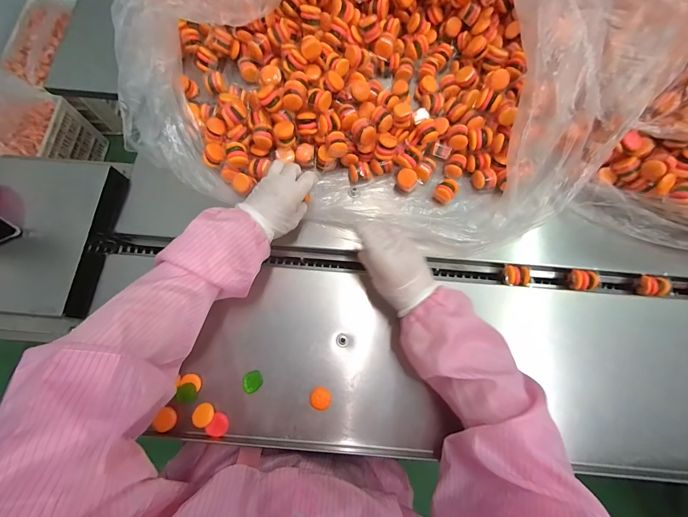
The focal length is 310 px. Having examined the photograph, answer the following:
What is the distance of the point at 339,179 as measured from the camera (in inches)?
19.95

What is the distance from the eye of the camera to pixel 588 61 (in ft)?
1.376

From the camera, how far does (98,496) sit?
208 mm

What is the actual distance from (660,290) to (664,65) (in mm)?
310

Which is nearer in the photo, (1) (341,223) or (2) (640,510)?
(1) (341,223)

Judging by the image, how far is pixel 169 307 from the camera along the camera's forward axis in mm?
330

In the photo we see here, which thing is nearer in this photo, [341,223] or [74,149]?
[341,223]

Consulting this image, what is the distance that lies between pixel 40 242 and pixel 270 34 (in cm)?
45.5

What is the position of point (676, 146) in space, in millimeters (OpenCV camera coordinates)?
(482, -162, 448)

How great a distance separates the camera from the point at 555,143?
1.479 feet

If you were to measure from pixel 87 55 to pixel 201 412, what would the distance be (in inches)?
27.25

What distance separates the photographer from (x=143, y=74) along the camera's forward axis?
0.427 m

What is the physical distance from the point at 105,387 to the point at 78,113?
4.997ft

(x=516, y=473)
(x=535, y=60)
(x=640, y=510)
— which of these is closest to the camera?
(x=516, y=473)

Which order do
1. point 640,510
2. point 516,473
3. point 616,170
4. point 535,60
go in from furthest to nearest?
1. point 640,510
2. point 616,170
3. point 535,60
4. point 516,473

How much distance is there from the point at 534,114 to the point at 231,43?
0.483 metres

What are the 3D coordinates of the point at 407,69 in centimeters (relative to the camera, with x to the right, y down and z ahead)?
(10.5, -31.0, 51.0)

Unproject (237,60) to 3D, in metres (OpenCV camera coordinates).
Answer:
(-0.178, -0.332, 0.519)

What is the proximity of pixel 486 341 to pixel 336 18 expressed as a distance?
51.1cm

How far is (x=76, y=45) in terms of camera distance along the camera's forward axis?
574 millimetres

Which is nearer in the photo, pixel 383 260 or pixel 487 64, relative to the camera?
pixel 383 260

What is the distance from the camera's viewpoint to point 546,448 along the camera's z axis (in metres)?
0.292

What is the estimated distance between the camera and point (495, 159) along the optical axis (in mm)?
492
